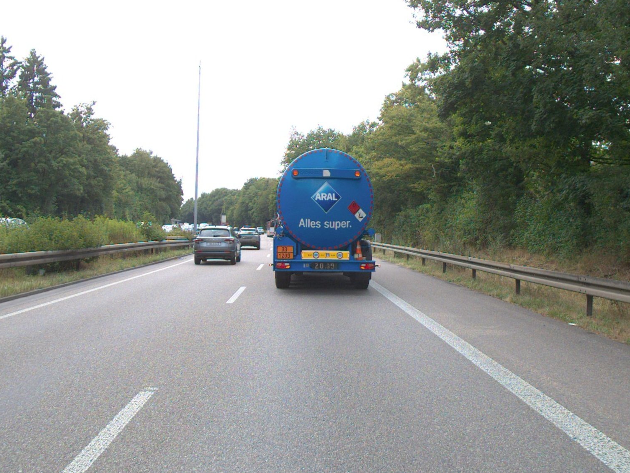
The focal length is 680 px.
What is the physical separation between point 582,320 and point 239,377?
23.0 feet

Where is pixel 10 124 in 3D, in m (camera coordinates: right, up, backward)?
(-28.94, 10.13, -64.44)

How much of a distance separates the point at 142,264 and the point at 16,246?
10236 mm

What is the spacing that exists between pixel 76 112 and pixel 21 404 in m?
76.9

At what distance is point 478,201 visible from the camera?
3173 centimetres

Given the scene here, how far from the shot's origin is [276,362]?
25.6 feet

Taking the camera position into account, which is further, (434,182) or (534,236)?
(434,182)

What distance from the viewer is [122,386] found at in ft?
21.4

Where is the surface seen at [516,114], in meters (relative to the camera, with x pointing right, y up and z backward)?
(6.42, 3.71, -21.42)

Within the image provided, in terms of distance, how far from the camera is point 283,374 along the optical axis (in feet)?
23.5

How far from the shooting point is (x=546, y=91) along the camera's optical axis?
19666 mm

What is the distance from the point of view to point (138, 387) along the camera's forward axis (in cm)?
647

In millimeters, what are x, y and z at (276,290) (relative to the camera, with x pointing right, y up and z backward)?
(-978, -1308, -17041)

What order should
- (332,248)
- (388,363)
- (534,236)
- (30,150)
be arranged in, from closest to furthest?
(388,363) < (332,248) < (534,236) < (30,150)

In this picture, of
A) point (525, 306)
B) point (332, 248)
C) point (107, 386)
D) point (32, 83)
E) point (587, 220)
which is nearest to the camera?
point (107, 386)

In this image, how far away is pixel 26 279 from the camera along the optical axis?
54.9 feet

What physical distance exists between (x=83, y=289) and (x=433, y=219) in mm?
28568

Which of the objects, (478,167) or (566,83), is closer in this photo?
(566,83)

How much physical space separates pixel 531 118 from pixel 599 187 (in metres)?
3.15

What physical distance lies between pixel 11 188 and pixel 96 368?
61.0 meters

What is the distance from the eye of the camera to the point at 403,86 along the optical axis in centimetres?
5655

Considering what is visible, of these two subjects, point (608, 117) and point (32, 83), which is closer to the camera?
point (608, 117)

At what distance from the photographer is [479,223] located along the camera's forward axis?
3170cm
